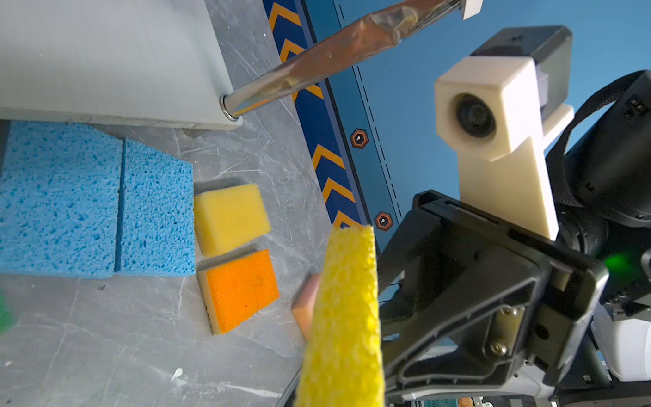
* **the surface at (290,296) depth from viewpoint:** 20 in
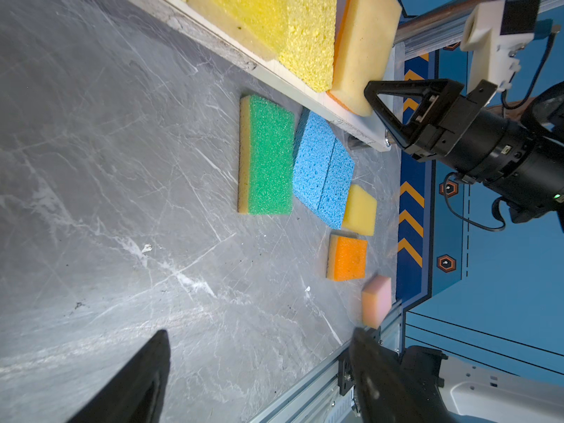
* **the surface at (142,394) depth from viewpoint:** 3 in
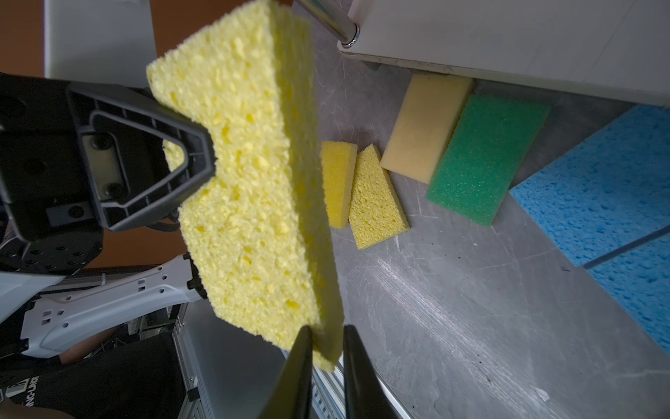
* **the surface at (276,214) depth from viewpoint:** 3 in
